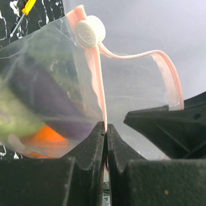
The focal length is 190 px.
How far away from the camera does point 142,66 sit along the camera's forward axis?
2.219 ft

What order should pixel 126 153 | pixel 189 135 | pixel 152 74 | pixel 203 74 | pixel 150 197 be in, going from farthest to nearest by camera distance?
pixel 152 74 > pixel 203 74 > pixel 189 135 > pixel 126 153 > pixel 150 197

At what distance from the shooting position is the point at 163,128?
205 millimetres

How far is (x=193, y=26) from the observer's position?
0.582 meters

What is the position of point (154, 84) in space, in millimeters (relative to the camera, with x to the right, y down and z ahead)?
(188, -68, 668)

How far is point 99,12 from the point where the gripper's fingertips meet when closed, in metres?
0.667

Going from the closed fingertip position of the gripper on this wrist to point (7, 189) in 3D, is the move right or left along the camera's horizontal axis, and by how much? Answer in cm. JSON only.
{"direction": "left", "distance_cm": 1.8}

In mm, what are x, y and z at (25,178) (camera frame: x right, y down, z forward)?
(-13, 13, 32)

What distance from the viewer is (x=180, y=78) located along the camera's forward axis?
63.0 centimetres

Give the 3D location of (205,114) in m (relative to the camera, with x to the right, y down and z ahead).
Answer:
(0.099, 0.011, 0.174)

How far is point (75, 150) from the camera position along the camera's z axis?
0.089 metres

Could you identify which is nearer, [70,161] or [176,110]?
[70,161]

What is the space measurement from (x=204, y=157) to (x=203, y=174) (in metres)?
0.182

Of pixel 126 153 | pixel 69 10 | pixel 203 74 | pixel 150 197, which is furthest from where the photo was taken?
pixel 69 10

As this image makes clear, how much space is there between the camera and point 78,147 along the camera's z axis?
0.092m

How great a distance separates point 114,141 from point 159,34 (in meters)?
0.617

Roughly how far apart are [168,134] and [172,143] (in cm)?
1.2

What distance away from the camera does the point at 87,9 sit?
0.727 metres

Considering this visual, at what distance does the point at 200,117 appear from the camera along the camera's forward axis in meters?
0.176

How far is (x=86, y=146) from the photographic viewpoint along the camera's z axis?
94 millimetres

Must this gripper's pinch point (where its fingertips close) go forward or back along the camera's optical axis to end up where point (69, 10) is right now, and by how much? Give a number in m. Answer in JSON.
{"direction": "forward", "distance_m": 0.597}

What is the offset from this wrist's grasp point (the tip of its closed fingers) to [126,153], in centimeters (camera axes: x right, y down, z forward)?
(0.9, 0.4, -6.5)

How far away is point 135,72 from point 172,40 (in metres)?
0.166

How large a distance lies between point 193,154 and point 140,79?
514 mm

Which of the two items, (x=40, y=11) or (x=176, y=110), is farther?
(x=40, y=11)

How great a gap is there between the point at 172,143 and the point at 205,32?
0.512 m

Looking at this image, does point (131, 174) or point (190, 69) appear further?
point (190, 69)
